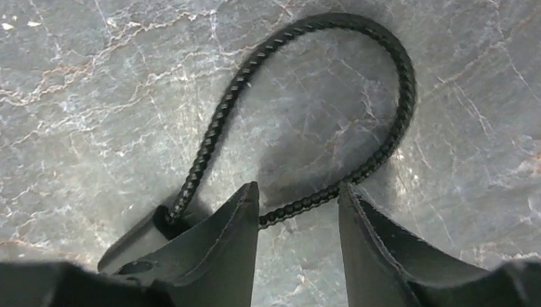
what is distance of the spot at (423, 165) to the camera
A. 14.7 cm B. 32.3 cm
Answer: A
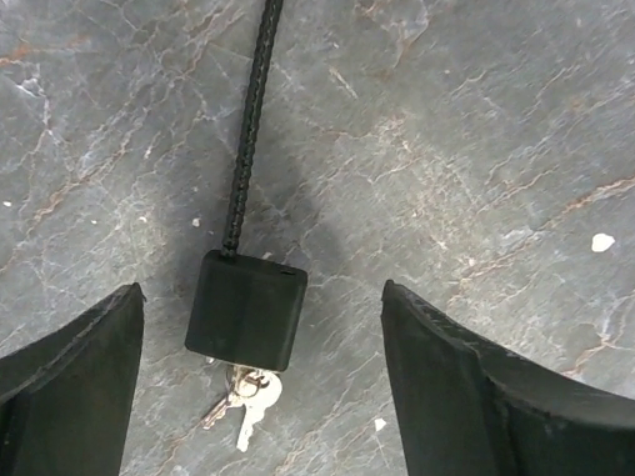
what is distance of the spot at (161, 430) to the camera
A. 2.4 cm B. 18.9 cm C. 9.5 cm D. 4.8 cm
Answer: B
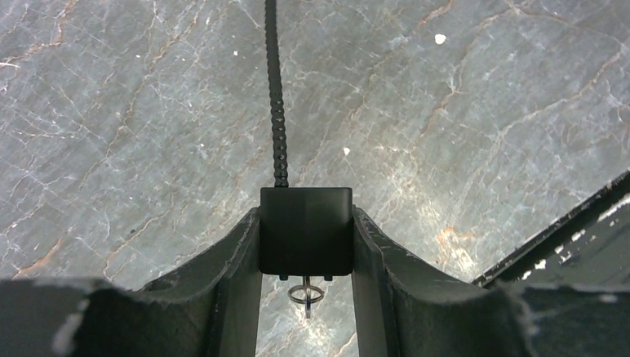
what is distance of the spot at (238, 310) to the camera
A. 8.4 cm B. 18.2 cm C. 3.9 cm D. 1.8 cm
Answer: A
